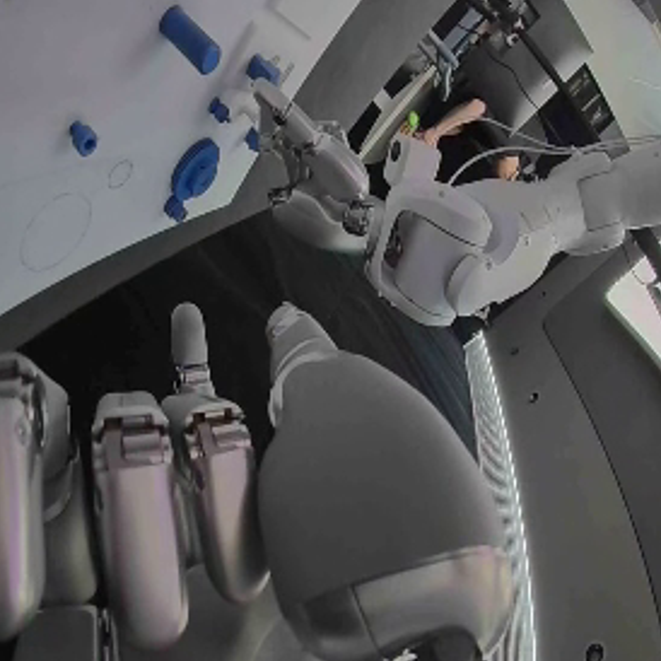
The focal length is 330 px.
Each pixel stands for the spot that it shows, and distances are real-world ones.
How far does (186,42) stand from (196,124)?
4.94 inches

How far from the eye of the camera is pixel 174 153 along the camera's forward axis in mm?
256

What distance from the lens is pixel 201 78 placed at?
21.3 centimetres

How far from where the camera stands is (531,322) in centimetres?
245.1

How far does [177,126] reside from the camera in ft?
0.76

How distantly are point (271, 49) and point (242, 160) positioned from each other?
0.15m

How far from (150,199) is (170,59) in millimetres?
137

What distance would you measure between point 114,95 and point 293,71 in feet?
0.75

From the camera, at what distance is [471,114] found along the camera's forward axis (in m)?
1.55

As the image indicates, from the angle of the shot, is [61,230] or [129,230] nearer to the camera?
[61,230]

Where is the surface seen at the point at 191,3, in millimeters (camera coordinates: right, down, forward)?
(-74, -157, 145)

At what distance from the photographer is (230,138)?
0.33m

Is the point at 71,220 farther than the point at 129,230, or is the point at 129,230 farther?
the point at 129,230

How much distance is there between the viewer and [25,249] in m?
0.16

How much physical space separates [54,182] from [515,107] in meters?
1.78

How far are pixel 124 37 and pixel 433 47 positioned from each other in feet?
6.01

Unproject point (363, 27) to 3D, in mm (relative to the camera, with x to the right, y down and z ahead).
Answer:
(58, -344, 394)

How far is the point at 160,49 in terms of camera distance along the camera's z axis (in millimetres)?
148

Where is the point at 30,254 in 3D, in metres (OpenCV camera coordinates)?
(-0.209, -0.049, 0.164)

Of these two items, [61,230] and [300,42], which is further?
[300,42]

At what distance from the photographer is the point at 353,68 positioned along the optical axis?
1.594 feet
